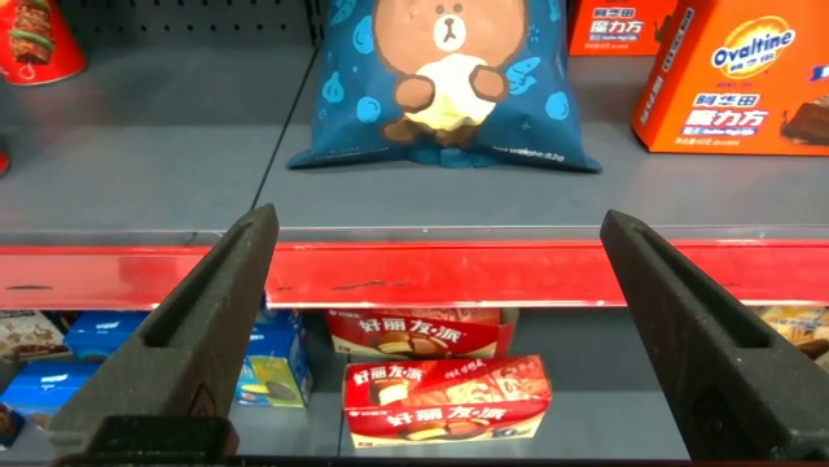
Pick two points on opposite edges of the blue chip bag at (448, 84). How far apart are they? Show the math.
Actual size ≈ 15.0 cm
Opposite edges: (320, 82), (569, 86)
Size in the image = √((569 − 320)² + (86 − 82)²) = 249 px
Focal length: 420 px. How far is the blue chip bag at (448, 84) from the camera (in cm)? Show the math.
Depth = focal length × actual size ÷ size in the image = 420 × 15.0 ÷ 249 = 25.3 cm
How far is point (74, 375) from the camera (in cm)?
49.9
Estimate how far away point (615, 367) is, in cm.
61.7
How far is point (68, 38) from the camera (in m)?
0.40
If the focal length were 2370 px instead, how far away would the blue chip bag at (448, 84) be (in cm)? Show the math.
Depth = focal length × actual size ÷ size in the image = 2370 × 15.0 ÷ 249 = 142.8 cm
